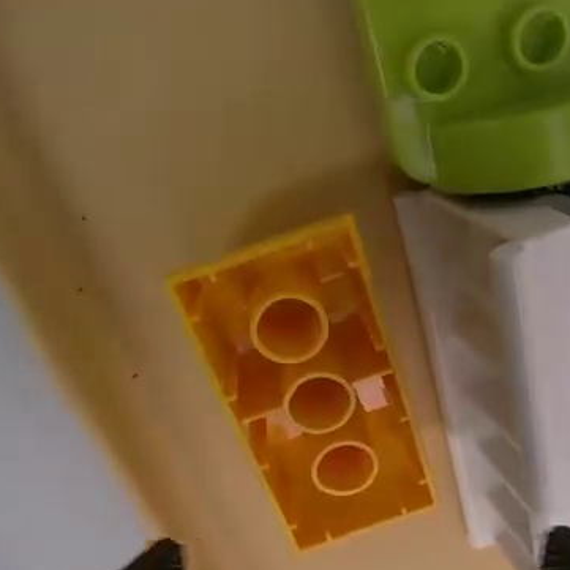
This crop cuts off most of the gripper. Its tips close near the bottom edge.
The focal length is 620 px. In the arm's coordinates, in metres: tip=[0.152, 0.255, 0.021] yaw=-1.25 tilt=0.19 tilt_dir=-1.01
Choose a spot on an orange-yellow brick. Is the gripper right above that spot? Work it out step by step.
Orange-yellow brick: pixel (319, 406)
Spot straight below the gripper: (333, 453)
Gap right in the image ≈ -0.002 m
Gap up in the image ≈ 0.009 m
Image right, in the arm's axes = (cos(yaw), sin(yaw)) = (cos(-1.25), sin(-1.25)) = (0.315, -0.949)
Image up, in the arm's axes = (-sin(yaw), cos(yaw)) = (0.949, 0.315)
Move = gap right · image right + gap up · image up = -0.002 · (0.315, -0.949) + 0.009 · (0.949, 0.315) = (0.008, 0.005) m
Goal = tip + move = (0.152, 0.255) + (0.008, 0.005) = (0.160, 0.260) m
Length of the move = √(0.008² + 0.005²) = 0.009 m
Lined up (within 0.02 m)? 0.009 < 0.02, so yes
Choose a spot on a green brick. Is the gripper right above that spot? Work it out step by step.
Green brick: pixel (521, 70)
Spot straight below the gripper: (333, 453)
Gap right in the image ≈ 0.031 m
Gap up in the image ≈ 0.070 m
Image right, in the arm's axes = (cos(yaw), sin(yaw)) = (cos(-1.25), sin(-1.25)) = (0.315, -0.949)
Image up, in the arm's axes = (-sin(yaw), cos(yaw)) = (0.949, 0.315)
Move = gap right · image right + gap up · image up = 0.031 · (0.315, -0.949) + 0.070 · (0.949, 0.315) = (0.076, -0.007) m
Goal = tip + move = (0.152, 0.255) + (0.076, -0.007) = (0.228, 0.248) m
Length of the move = √(0.076² + (-0.007)²) = 0.076 m
Lined up (within 0.02 m)? 0.076 ≥ 0.02, so no
